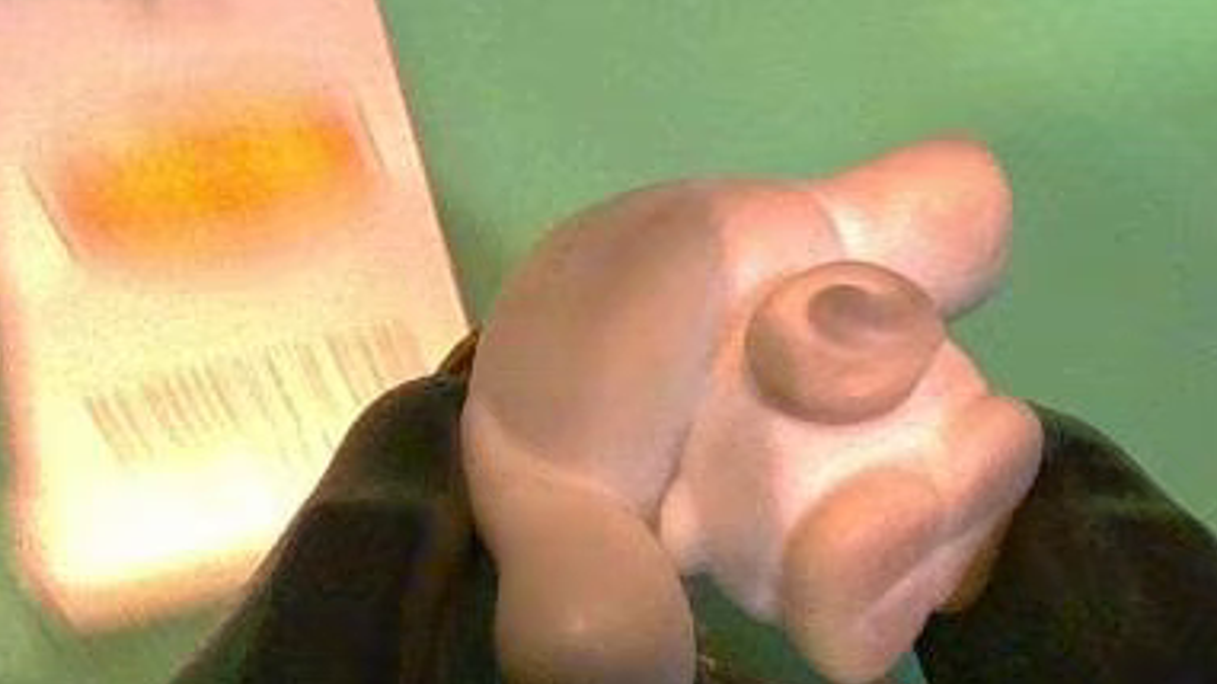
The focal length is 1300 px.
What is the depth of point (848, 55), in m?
0.174
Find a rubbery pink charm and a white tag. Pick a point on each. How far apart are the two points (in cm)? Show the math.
Rubbery pink charm: pixel (726, 391), depth ~ 8.2 cm
White tag: pixel (209, 247), depth ~ 14.2 cm
Gap in the image plane ~ 5.3 cm
Depth gap = 14.2 - 8.2 = 6.0 cm
Straight-line distance = sqrt(gap in the image plane**2 + depth gap**2) = sqrt(5.3**2 + 6.0**2) = 8.0 cm
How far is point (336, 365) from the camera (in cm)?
13.8
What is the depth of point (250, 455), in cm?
13.3
